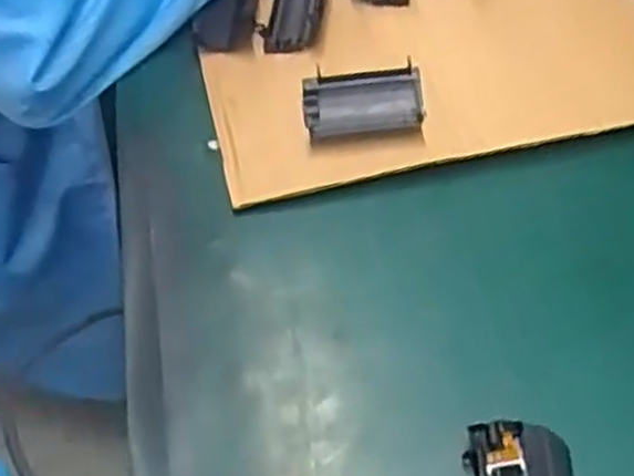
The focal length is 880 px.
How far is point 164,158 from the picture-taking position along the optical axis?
532mm

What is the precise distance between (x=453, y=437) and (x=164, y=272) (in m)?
0.175

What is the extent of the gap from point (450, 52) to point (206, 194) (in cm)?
18.7

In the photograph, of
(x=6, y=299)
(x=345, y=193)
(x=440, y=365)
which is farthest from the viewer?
(x=6, y=299)

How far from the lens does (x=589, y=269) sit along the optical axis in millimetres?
471

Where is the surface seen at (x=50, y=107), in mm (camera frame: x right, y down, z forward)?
(-171, -84, 563)

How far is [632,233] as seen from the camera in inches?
18.94

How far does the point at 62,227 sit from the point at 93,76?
275mm

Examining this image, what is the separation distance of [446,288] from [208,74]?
0.216m

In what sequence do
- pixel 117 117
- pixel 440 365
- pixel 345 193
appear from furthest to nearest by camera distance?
pixel 117 117 → pixel 345 193 → pixel 440 365

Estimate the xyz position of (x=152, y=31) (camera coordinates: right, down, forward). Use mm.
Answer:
(-109, -137, 580)

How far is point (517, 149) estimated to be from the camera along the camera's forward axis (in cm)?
51.5

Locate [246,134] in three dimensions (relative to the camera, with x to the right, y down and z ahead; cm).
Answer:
(-4.3, -6.3, 53.3)

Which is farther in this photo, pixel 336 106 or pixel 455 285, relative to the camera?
pixel 336 106

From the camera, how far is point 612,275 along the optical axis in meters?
0.469

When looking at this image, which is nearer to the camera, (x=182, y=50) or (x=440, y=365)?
(x=440, y=365)

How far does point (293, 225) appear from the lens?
0.495 m

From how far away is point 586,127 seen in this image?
1.711 feet

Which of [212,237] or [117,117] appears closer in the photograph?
[212,237]

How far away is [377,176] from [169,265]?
5.04 inches

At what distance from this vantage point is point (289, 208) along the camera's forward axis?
500mm

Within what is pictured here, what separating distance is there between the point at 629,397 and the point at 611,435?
0.073ft

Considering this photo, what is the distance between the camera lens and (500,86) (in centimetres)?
54.2
